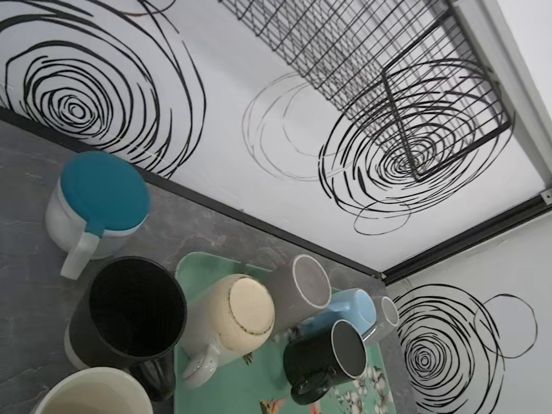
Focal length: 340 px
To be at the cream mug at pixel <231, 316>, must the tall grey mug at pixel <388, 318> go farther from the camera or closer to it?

closer

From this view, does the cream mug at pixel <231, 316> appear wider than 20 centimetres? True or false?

false

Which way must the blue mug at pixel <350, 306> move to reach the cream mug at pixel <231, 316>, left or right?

left

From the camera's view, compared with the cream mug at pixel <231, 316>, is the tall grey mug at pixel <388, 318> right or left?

right

